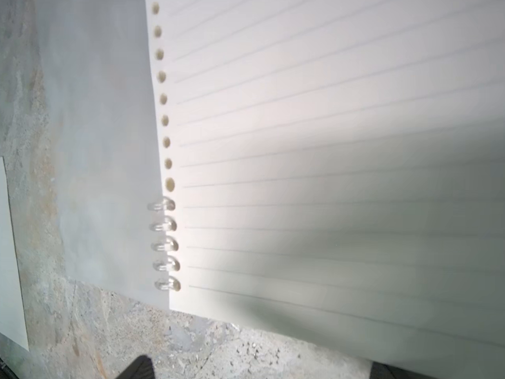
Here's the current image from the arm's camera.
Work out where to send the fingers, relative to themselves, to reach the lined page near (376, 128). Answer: Right by 1.6 inches, up by 2.9 inches and forward by 1.3 inches
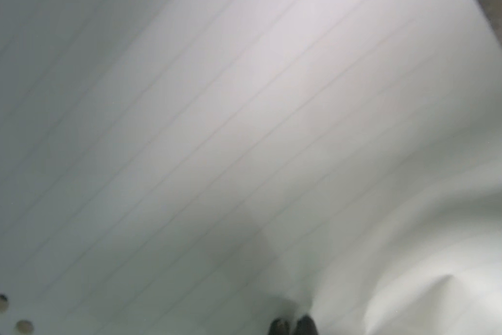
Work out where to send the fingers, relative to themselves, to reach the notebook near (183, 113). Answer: Left by 1.0 inches, up by 2.3 inches and forward by 0.4 inches
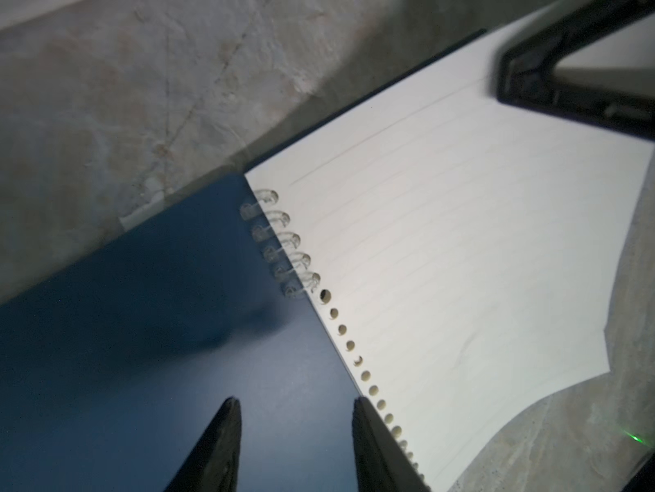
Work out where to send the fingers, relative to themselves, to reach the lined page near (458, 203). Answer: Right by 3.2 inches, up by 1.8 inches and forward by 2.7 inches
